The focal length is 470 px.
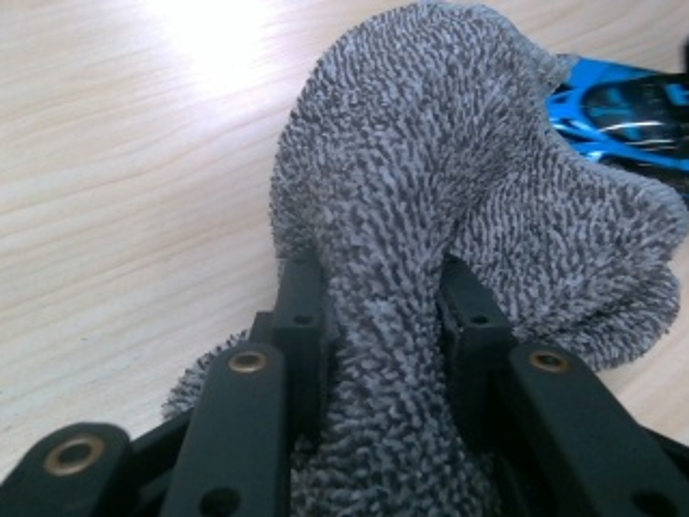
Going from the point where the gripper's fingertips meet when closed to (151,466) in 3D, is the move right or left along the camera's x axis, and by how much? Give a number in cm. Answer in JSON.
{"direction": "left", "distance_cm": 3.2}

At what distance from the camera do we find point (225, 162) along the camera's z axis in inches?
7.13

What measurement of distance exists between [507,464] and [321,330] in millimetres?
34

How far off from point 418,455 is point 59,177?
6.38 inches

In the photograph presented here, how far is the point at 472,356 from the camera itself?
7.3 centimetres

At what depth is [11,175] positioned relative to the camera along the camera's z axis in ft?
0.538

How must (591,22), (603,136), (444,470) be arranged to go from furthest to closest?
1. (591,22)
2. (603,136)
3. (444,470)

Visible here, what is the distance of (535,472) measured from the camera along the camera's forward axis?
62 mm

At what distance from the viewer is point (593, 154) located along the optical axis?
17.8 cm

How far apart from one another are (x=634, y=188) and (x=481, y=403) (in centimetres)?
5.8

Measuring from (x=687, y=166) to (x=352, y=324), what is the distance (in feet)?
0.546

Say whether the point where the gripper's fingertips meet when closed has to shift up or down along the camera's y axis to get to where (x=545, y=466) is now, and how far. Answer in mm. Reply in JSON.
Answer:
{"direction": "down", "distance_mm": 18}

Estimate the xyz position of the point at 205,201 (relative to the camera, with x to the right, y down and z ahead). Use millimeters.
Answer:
(-52, -21, 171)

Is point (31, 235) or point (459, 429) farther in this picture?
point (31, 235)

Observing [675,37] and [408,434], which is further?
[675,37]

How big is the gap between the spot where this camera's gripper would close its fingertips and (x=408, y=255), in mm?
32

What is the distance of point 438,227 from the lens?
0.087m

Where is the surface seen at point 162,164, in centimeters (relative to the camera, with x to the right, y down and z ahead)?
(-7.0, -3.6, 17.6)

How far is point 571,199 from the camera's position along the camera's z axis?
0.320 feet

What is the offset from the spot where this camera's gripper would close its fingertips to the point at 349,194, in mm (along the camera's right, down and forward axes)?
(-5, -18, -27)

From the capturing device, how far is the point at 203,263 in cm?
15.8

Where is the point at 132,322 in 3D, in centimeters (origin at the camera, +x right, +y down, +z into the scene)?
(-6.7, 2.0, 14.3)

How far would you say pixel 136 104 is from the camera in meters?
0.190

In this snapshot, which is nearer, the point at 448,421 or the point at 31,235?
the point at 448,421

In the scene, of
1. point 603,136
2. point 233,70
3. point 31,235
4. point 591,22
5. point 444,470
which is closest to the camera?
point 444,470

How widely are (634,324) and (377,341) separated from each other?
63 mm
